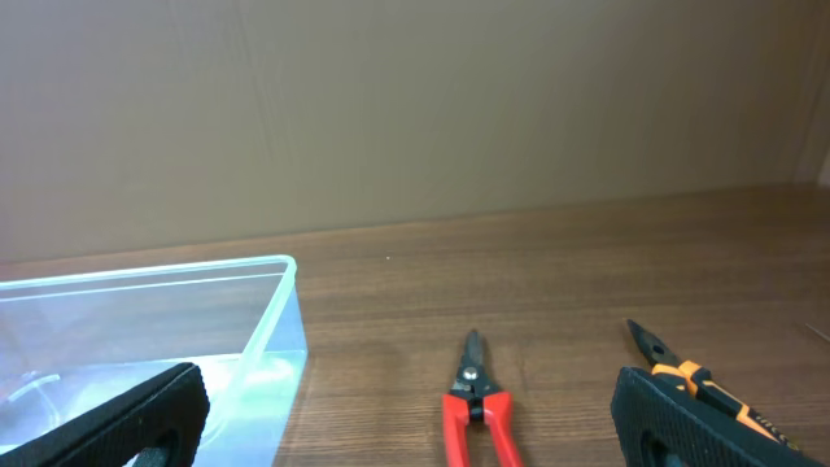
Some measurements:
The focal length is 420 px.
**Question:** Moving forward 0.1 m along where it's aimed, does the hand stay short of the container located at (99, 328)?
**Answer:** yep

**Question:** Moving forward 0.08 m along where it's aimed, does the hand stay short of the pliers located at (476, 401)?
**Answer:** yep

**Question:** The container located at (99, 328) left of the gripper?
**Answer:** yep

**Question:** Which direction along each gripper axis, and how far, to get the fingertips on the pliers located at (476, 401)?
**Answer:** right: 4.6 cm, then down: 16.7 cm, then forward: 15.5 cm

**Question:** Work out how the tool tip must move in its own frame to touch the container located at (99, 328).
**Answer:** left: 28.0 cm, then down: 16.2 cm, then forward: 22.9 cm

